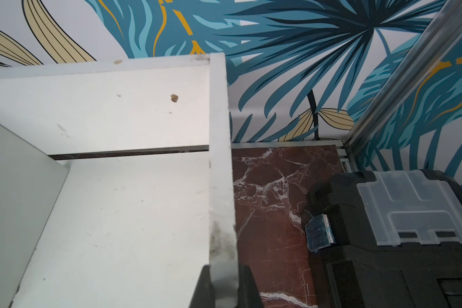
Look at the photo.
Compute the distance along the gripper's forward axis from the finger tips to the long black toolbox at x=401, y=264. Give it in centimetres. Roughly is fine. Just the number. 10
What's the sideways correction so the jaws line up with the long black toolbox at x=401, y=264? Give it in centimetres. Roughly is fine. Just the number. Positive means right. +21
